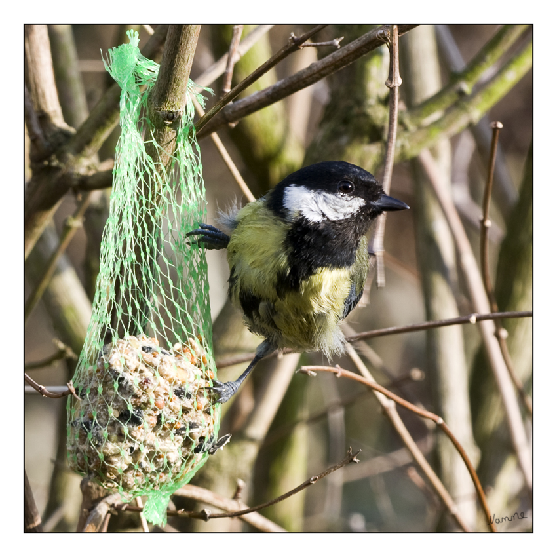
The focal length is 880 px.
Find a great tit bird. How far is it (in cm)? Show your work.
Position in the image: (299, 257)
Edges: (226, 400), (348, 162)
Size in the image = sqrt((348 - 226)**2 + (400 - 162)**2) = 267 px
Real size ~ 10.0 cm
Distance = focal length * real size / size in the image = 880 * 10.0 / 267 = 33.0 cm
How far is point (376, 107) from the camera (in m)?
0.38
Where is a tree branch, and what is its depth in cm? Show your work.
Position in the image: (301, 78)
Edges: (197, 135), (413, 25)
Size in the image = sqrt((413 - 197)**2 + (135 - 25)**2) = 242 px
Real size ~ 8.3 cm
Distance = focal length * real size / size in the image = 880 * 8.3 / 242 = 30.2 cm
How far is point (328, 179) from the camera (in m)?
0.33
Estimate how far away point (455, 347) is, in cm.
43.4
